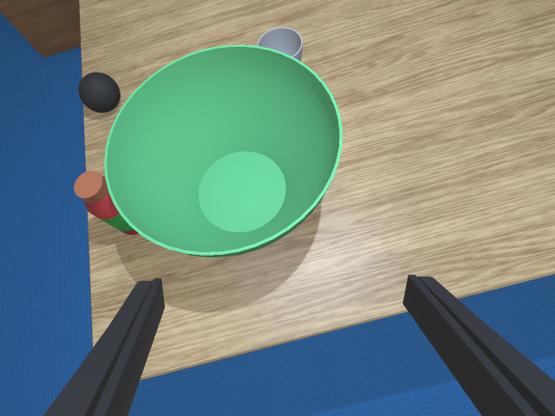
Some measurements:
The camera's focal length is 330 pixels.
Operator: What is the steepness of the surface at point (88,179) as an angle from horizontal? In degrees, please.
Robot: ~0 deg
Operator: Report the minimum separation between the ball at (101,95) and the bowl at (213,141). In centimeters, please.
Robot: ~13.2 cm
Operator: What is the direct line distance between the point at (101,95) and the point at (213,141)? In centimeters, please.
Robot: ~17.0 cm
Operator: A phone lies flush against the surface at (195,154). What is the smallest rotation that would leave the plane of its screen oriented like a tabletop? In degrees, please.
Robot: ~58 deg
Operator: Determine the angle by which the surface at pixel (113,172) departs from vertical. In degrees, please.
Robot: ~8 deg
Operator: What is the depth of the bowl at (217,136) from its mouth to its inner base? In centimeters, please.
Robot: ~11.5 cm
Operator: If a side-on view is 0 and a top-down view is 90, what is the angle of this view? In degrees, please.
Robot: ~68 deg
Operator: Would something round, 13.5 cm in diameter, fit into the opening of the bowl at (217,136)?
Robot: yes
